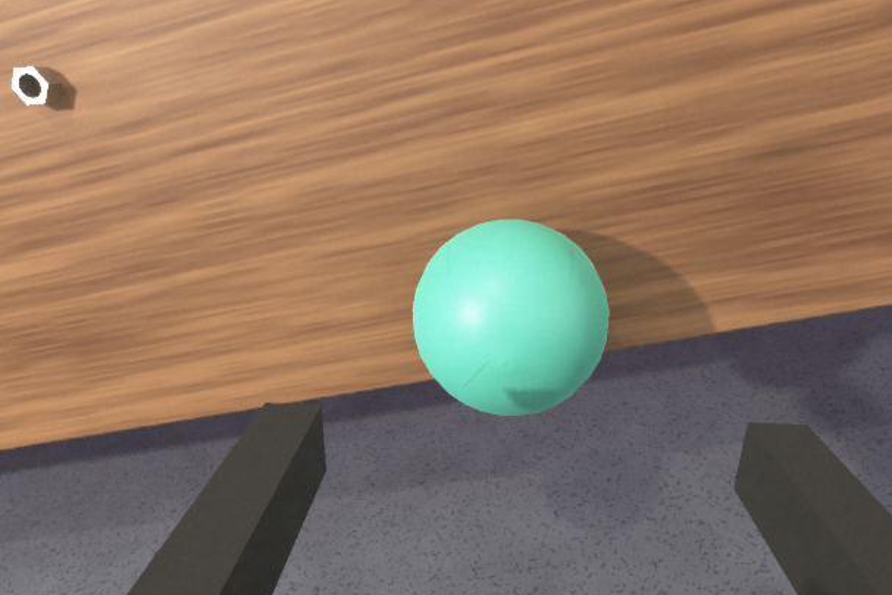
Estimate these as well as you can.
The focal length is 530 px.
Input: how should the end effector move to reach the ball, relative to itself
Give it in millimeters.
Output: 3 to the left, 8 up, 45 forward
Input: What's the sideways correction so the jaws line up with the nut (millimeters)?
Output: 183 to the left
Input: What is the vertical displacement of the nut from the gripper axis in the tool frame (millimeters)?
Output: 70 up
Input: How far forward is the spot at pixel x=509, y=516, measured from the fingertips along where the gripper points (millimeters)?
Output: 160
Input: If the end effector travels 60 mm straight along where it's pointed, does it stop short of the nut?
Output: yes
